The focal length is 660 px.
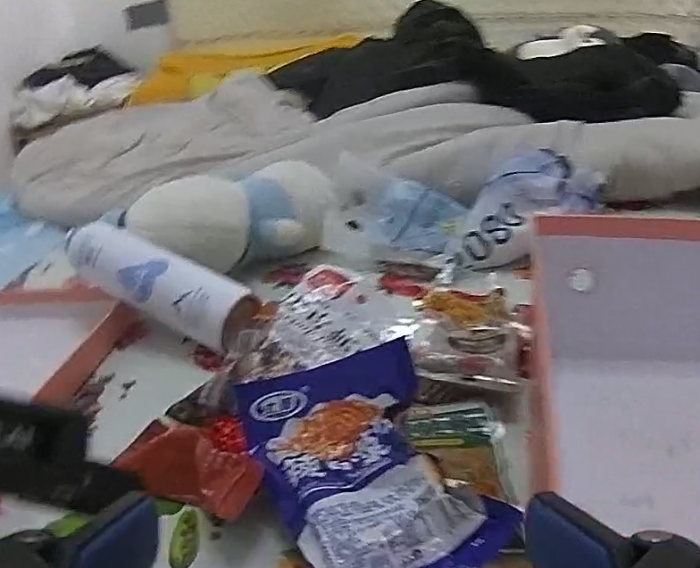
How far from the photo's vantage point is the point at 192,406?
442 mm

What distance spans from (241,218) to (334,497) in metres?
0.373

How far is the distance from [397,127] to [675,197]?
0.377 meters

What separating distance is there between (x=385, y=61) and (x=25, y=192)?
0.646 m

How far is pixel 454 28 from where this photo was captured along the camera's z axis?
1152 mm

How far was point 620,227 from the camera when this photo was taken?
0.445 m

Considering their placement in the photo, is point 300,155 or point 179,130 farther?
point 179,130

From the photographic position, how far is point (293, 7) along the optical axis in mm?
1955

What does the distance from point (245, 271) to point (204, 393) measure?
0.277 m

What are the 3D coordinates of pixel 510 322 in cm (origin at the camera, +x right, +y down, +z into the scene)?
(12.9, 3.0, 52.4)

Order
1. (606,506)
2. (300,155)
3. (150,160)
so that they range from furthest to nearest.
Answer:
1. (150,160)
2. (300,155)
3. (606,506)

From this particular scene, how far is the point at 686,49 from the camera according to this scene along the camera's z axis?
150.5 centimetres

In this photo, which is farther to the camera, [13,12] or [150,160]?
[13,12]

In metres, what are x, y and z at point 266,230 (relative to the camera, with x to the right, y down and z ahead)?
(-0.084, -0.055, 0.663)

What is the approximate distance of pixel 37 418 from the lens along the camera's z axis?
156 millimetres

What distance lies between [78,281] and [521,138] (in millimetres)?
563

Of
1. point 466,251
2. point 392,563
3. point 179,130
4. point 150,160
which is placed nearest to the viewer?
point 392,563

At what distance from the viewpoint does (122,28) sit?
2168 mm

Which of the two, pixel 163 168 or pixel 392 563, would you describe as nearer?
pixel 392 563

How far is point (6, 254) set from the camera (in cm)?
86.6

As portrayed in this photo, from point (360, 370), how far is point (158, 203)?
12.92 inches

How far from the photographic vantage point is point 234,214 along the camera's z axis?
2.102ft

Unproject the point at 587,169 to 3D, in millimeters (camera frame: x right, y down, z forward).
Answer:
(272, -135, 721)
